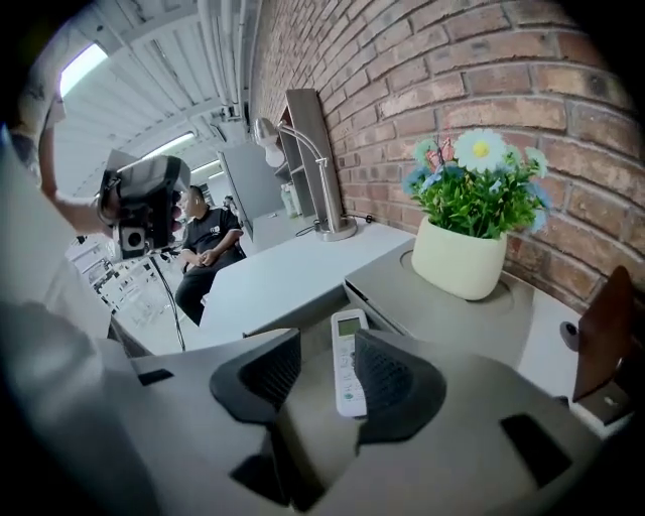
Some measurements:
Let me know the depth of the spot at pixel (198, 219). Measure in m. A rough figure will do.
1.09 metres

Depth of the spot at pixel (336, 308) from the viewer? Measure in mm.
244 millimetres

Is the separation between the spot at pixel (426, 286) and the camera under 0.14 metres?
no

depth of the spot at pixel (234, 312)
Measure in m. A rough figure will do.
0.29 metres

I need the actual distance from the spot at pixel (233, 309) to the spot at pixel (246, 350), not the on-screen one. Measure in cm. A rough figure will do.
29 centimetres

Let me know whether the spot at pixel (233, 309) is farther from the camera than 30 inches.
no

